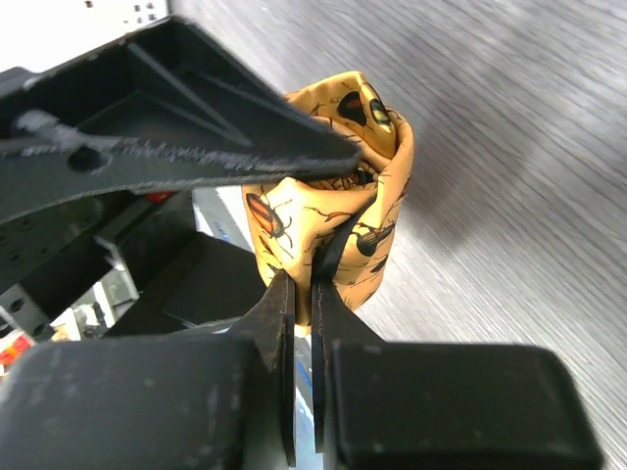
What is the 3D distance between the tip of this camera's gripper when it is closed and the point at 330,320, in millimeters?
56

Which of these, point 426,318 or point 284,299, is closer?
point 284,299

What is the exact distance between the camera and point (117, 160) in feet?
0.336

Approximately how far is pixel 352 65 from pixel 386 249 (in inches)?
4.03

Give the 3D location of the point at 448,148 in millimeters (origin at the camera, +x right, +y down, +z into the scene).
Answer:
(53, -34, 151)

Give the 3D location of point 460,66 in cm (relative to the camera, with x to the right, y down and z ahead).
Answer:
(5.1, -5.9, 13.4)

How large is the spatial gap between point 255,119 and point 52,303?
0.117m

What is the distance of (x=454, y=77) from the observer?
0.451ft

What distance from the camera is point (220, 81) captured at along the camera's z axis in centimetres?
13.6

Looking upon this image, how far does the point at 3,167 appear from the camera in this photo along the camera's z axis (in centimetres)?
9.1

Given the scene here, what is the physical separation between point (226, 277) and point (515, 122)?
14.8 centimetres

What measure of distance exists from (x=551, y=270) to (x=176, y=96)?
0.456 ft

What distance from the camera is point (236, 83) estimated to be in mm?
134

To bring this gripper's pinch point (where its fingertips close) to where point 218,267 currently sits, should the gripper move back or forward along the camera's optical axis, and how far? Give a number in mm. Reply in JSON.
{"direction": "forward", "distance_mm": 55}

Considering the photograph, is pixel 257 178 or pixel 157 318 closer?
pixel 257 178

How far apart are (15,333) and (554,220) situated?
20.8cm

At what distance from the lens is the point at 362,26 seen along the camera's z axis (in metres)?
0.167

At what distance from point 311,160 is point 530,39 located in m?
0.074

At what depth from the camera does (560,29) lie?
0.343 ft

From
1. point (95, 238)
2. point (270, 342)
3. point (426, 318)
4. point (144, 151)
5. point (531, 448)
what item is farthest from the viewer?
point (426, 318)

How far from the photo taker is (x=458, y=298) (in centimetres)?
17.5

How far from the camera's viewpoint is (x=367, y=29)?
0.165 m

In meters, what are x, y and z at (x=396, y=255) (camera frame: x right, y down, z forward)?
(0.043, 0.011, 0.204)

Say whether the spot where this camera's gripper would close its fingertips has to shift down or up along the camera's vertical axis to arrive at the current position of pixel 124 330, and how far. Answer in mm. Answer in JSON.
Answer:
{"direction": "down", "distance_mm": 26}

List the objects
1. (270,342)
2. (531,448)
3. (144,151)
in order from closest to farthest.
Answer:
1. (531,448)
2. (270,342)
3. (144,151)

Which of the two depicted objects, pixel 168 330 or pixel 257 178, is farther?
pixel 168 330

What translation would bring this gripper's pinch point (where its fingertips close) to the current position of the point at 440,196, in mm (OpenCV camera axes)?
(56, -34, 14)
